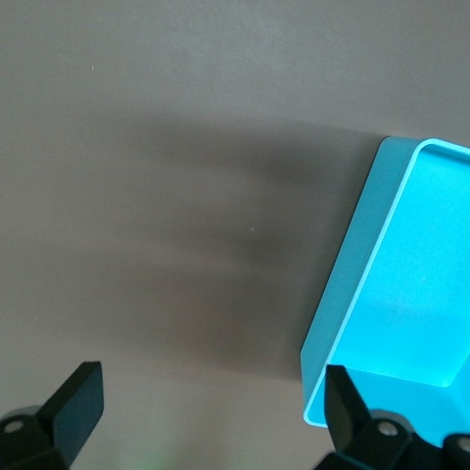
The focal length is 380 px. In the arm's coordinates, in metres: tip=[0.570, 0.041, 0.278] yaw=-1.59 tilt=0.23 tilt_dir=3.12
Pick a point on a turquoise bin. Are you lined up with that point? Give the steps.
Turquoise bin: at (434, 312)
Going straight down, the gripper lands at: (229, 205)
Offset right in the picture ≈ 0.257 m
Offset up in the picture ≈ -0.144 m
Picture right, in the arm's axes = (cos(yaw), sin(yaw)) = (cos(-1.59), sin(-1.59)) = (-0.019, -1.000)
Picture up, in the arm's axes = (-sin(yaw), cos(yaw)) = (1.000, -0.019)
Move = offset right · picture right + offset up · picture up = 0.257 · (-0.019, -1.000) + (-0.144) · (1.000, -0.019) = (-0.149, -0.254) m
Target = tip + move = (0.570, 0.041) + (-0.149, -0.254) = (0.421, -0.213) m
Length of the move = √((-0.149)² + (-0.254)²) = 0.294 m
Lined up (within 0.02 m)? 0.294 ≥ 0.02, so no
